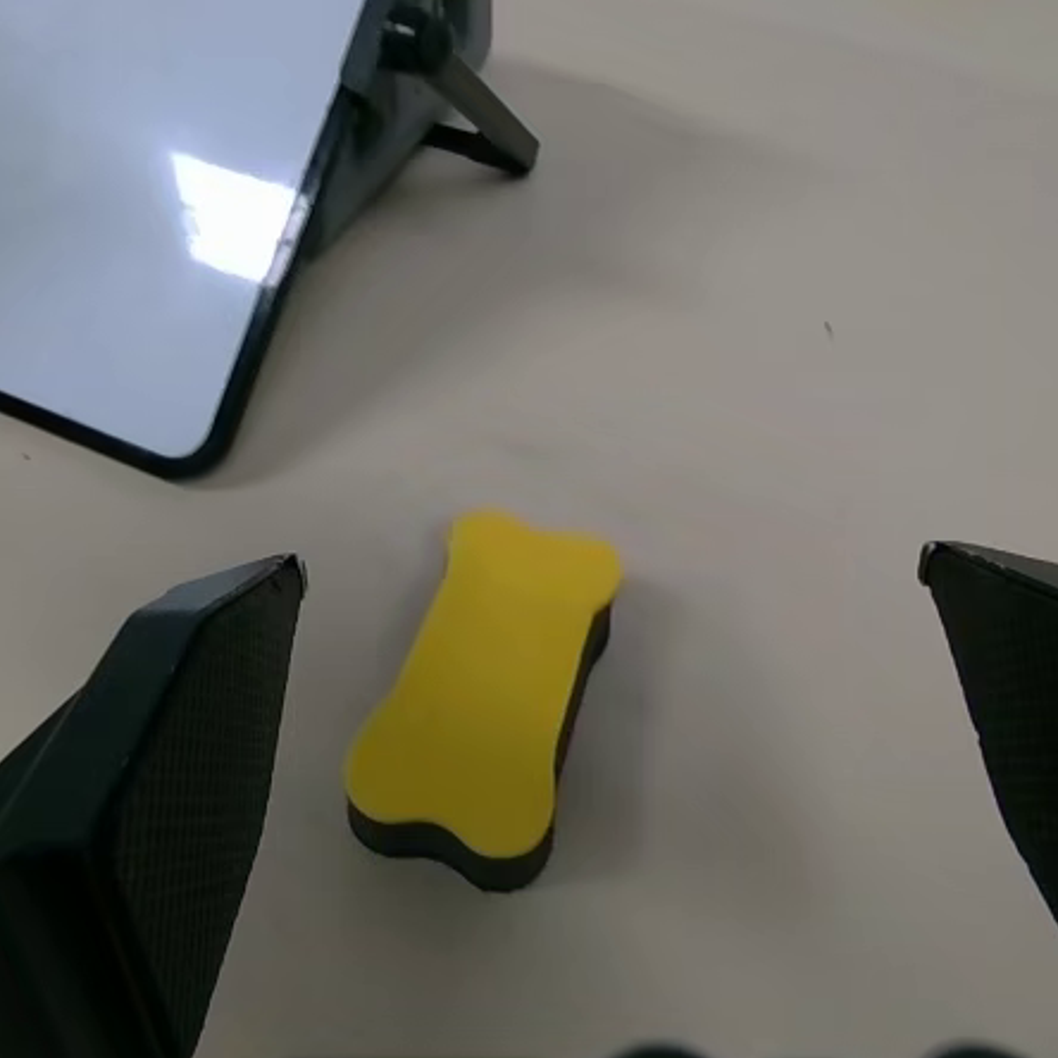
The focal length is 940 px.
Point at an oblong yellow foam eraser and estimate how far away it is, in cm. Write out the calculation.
Location: (487, 694)
Endpoints: (434, 859), (524, 525)
Size in pixels = √((524 - 434)² + (859 - 525)²) = 346 px
Physical size ≈ 6.7 cm
Distance = focal length × physical size / size in pixels = 940 × 6.7 / 346 = 18.2 cm
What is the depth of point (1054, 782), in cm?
7.9
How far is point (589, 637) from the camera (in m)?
0.182
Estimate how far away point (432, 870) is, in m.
0.165
